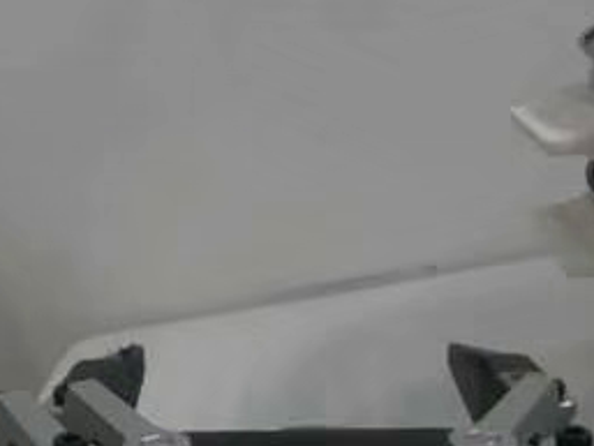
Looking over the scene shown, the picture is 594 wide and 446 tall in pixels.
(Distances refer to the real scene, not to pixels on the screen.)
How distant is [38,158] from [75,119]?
0.167ft

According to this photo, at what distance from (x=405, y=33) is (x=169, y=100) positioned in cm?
21.0

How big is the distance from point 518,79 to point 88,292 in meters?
0.432

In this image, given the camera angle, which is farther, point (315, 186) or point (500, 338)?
point (315, 186)

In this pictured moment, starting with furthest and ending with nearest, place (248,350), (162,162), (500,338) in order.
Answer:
(162,162) → (248,350) → (500,338)

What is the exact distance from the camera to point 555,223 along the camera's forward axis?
0.381 meters

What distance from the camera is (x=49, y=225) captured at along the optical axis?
2.267 ft

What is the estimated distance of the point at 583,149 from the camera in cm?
32.5

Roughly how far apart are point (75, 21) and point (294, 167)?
22.8 centimetres

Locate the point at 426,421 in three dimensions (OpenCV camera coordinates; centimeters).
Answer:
(8.0, 12.4, 48.8)

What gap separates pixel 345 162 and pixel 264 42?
0.414ft

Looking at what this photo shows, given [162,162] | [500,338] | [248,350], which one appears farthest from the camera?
[162,162]

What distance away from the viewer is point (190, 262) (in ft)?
2.301

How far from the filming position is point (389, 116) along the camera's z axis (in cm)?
65.8

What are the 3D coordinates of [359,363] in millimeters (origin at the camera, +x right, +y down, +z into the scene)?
(45, 103, 568)

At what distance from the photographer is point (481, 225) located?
68.7 centimetres

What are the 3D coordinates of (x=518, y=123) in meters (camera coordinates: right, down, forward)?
(0.105, -0.047, 0.364)

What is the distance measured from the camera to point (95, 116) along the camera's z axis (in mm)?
660

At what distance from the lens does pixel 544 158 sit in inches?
26.27

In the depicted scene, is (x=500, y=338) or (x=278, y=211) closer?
(x=500, y=338)

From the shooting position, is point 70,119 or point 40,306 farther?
point 40,306

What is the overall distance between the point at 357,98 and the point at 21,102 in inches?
11.62

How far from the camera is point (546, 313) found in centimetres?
59.0
